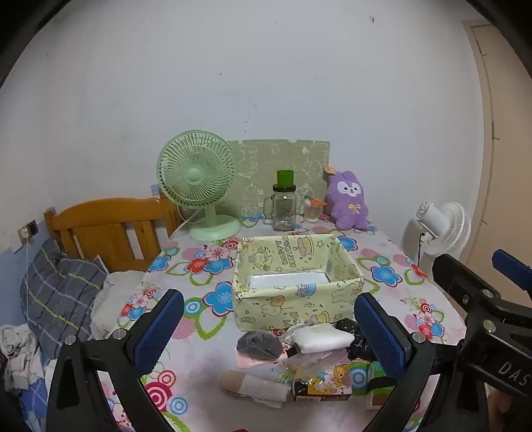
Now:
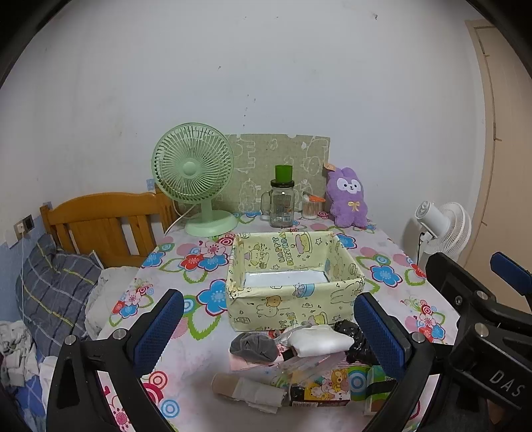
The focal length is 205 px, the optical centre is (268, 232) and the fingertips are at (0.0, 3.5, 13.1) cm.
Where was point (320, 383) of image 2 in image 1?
[322, 378]
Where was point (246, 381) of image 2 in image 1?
[252, 378]
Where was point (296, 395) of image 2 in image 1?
[300, 390]
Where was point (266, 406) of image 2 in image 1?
[271, 401]
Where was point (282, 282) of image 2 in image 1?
[285, 283]
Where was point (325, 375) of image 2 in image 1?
[327, 370]
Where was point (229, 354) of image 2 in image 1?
[236, 352]
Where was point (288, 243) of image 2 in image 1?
[291, 246]
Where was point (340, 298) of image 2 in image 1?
[341, 297]
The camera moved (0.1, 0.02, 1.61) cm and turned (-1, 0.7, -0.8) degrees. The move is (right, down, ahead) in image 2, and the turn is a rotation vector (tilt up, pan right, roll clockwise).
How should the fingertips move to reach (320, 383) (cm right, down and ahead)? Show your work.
Same point in image 1: (322, 378)
Lens distortion: too large to triangulate
Estimated depth ≈ 19.3 cm
Right of the camera ≈ 6.3 cm
Down from the camera ≈ 18.3 cm
From the fingertips = (right, down, depth) - fingertips = (6.3, 18.3, 19.3) - (0.0, 3.5, 13.1) = (6.3, 14.8, 6.2) cm
Between the fingers? no
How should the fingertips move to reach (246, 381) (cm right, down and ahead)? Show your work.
Same point in image 1: (252, 378)
Lens distortion: too large to triangulate
Estimated depth ≈ 20.5 cm
Right of the camera ≈ -2.7 cm
Down from the camera ≈ 18.7 cm
From the fingertips = (right, down, depth) - fingertips = (-2.7, 18.7, 20.5) - (0.0, 3.5, 13.1) = (-2.7, 15.2, 7.4) cm
Between the fingers? no
